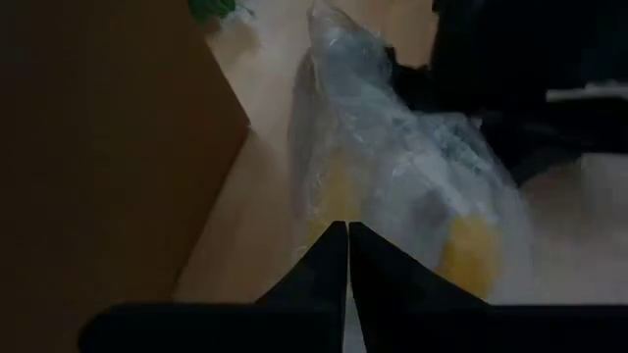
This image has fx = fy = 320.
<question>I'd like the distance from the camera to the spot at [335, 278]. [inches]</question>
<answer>It's roughly 3 inches from the lens.</answer>
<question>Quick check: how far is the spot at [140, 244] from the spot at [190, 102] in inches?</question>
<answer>Looks like 4 inches.</answer>
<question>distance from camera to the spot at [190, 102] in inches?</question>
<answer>Maybe 8 inches.</answer>
